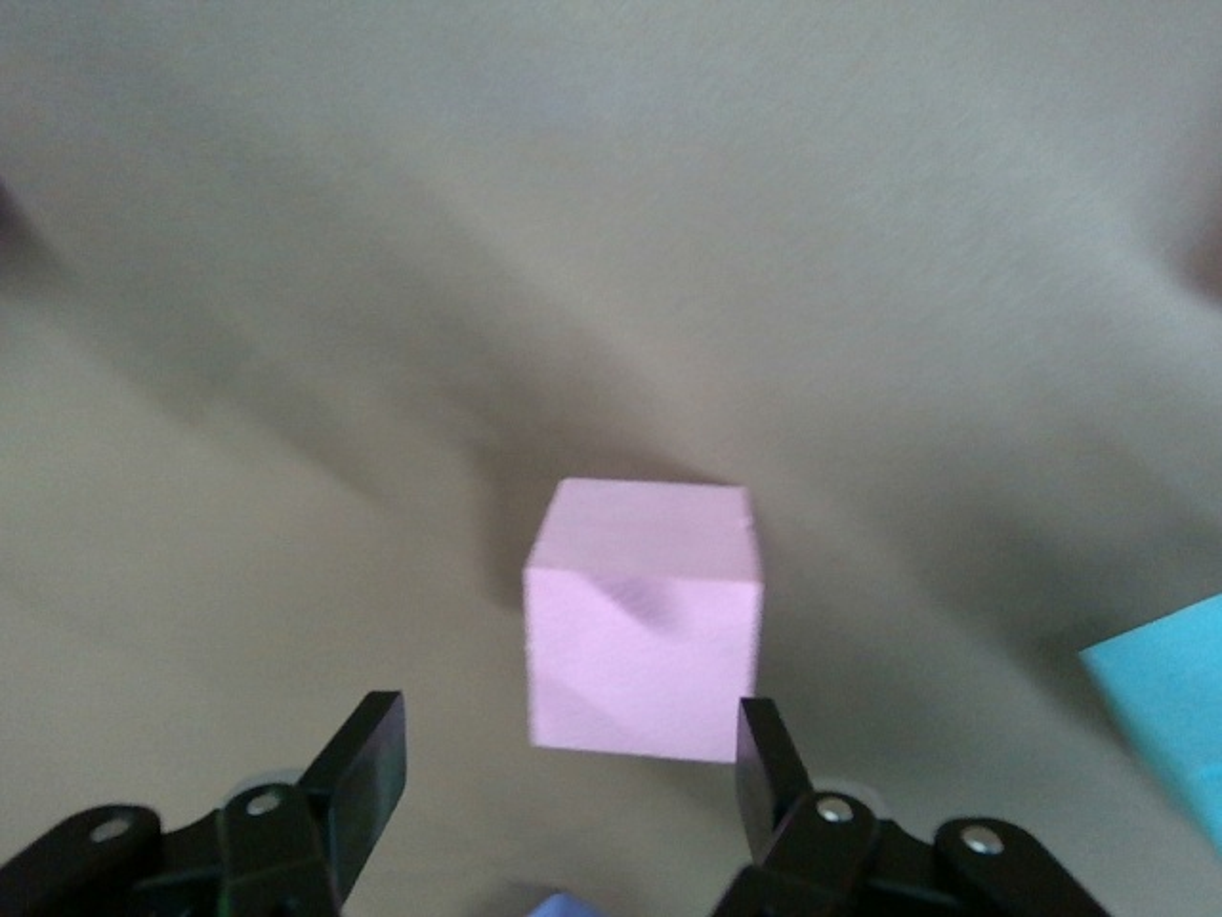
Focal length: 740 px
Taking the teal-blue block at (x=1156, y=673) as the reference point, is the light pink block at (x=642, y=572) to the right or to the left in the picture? left
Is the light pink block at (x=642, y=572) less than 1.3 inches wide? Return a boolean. false
